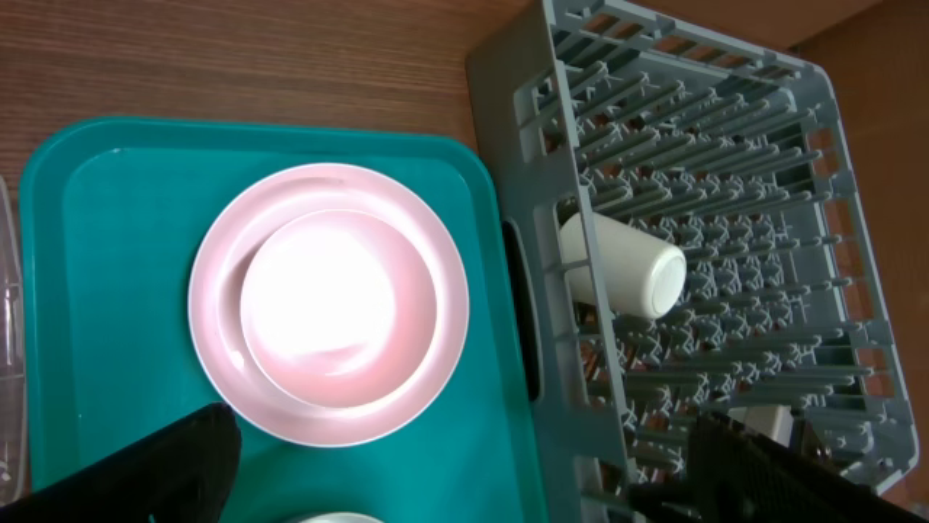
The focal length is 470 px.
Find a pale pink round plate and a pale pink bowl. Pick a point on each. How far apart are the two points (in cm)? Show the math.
Pale pink round plate: pixel (211, 342), depth ~ 26.8 cm
Pale pink bowl: pixel (321, 297), depth ~ 31.6 cm
Offset in the image plane ~ 5.4 cm
Depth offset = 31.6 - 26.8 = 4.8 cm
Total distance = sqrt(offset in the image plane**2 + depth offset**2) = sqrt(5.4**2 + 4.8**2) = 7.2 cm
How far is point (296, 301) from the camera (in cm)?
30.7
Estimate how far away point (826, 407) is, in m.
0.575
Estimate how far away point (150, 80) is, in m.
0.294
